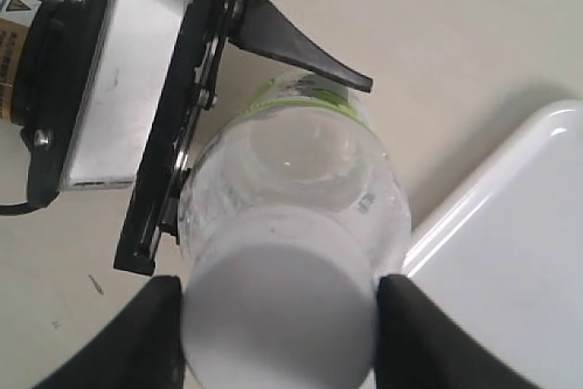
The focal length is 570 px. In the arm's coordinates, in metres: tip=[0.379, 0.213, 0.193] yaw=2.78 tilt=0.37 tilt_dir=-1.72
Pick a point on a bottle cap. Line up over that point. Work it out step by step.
Bottle cap: pixel (278, 334)
Going straight down, the gripper lands at: (281, 321)
Gap right in the picture ~ 0.001 m
Gap up in the picture ~ 0.003 m
Picture right, in the arm's axes = (cos(yaw), sin(yaw)) = (cos(2.78), sin(2.78)) = (-0.935, 0.354)
Picture up, in the arm's axes = (-sin(yaw), cos(yaw)) = (-0.354, -0.935)
Move = gap right * picture right + gap up * picture up = 0.001 * (-0.935, 0.354) + 0.003 * (-0.354, -0.935) = (-0.002, -0.002) m
Goal = tip + move = (0.379, 0.213) + (-0.002, -0.002) = (0.377, 0.211) m
Distance to move = sqrt((-0.002)**2 + (-0.002)**2) = 0.003 m
Lined up before moving (within 0.02 m)? 0.003 < 0.02, so yes
